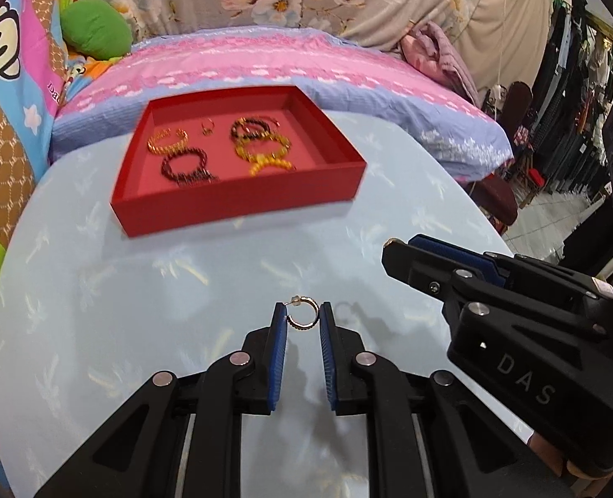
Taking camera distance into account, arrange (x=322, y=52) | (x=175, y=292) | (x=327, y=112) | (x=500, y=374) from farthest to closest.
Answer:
(x=322, y=52), (x=327, y=112), (x=175, y=292), (x=500, y=374)

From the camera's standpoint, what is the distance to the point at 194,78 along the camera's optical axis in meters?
0.387

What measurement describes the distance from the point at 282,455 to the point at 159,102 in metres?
0.450

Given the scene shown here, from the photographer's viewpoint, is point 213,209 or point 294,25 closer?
point 213,209

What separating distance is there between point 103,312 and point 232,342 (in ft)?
0.382

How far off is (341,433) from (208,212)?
0.684 ft

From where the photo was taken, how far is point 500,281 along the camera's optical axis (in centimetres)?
9.7

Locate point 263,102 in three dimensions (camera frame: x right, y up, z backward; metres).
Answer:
(-0.070, 0.240, -0.367)

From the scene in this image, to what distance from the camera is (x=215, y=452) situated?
4.2 centimetres

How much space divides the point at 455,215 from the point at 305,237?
0.682ft

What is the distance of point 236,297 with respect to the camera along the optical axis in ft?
0.625

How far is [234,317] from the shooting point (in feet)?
0.594

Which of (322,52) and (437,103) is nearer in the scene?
(437,103)

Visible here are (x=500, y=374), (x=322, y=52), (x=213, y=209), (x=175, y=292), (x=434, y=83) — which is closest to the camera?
(x=500, y=374)

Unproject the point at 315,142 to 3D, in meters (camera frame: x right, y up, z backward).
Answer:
(0.012, 0.146, -0.330)

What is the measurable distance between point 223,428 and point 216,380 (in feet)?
0.064

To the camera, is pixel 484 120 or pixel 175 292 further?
pixel 484 120

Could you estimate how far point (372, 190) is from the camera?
0.960 feet

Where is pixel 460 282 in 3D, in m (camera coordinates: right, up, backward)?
(0.055, -0.012, -0.079)

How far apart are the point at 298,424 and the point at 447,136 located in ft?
2.137

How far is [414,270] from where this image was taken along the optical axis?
4.19 inches

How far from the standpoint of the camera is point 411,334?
192 millimetres

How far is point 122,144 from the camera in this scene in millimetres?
293
